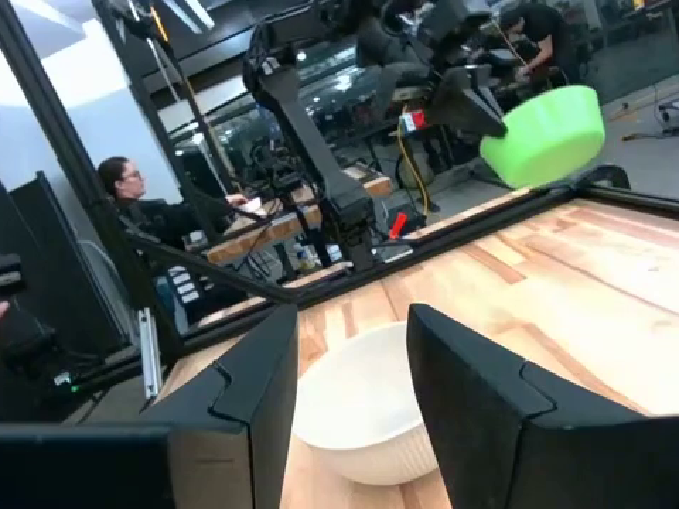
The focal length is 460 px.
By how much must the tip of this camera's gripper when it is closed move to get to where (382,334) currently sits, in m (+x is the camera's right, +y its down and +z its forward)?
(0.033, 0.053, 0.306)

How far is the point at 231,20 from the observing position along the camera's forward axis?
3588 millimetres

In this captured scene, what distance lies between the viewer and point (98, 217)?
72.2cm

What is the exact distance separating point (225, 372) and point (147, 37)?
7.534 feet

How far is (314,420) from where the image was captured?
0.373 m

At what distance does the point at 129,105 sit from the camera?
10.750ft

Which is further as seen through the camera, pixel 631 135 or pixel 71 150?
pixel 631 135

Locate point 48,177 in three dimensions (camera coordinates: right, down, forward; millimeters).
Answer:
(-1950, -517, 2989)

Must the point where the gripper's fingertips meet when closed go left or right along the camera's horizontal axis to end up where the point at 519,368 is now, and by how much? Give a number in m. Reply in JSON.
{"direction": "right", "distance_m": 0.023}

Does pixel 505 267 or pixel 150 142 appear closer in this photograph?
pixel 505 267

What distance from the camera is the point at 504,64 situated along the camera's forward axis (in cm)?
49.9

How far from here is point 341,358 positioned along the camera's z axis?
1.368 ft

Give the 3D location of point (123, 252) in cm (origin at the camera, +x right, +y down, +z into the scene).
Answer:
(-35.5, -0.3, 74.1)

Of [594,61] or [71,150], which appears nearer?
[71,150]

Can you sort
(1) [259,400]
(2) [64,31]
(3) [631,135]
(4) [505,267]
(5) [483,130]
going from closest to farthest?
(1) [259,400], (5) [483,130], (4) [505,267], (2) [64,31], (3) [631,135]

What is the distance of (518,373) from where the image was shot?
0.072 m

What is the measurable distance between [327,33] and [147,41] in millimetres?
1788

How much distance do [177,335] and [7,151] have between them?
294.4cm

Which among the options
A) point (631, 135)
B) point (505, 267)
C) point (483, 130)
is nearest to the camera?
point (483, 130)

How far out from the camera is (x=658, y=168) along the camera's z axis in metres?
2.937

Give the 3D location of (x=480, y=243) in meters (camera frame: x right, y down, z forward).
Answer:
(0.225, -0.017, 0.751)

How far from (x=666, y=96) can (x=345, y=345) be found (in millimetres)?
4553

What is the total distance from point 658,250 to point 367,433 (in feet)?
1.245

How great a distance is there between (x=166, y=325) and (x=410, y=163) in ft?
11.260

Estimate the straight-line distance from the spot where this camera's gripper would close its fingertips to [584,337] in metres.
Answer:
0.385

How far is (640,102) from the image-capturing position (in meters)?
4.001

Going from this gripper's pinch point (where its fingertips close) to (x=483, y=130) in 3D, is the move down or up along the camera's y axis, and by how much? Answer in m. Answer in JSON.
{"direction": "up", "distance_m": 0.137}
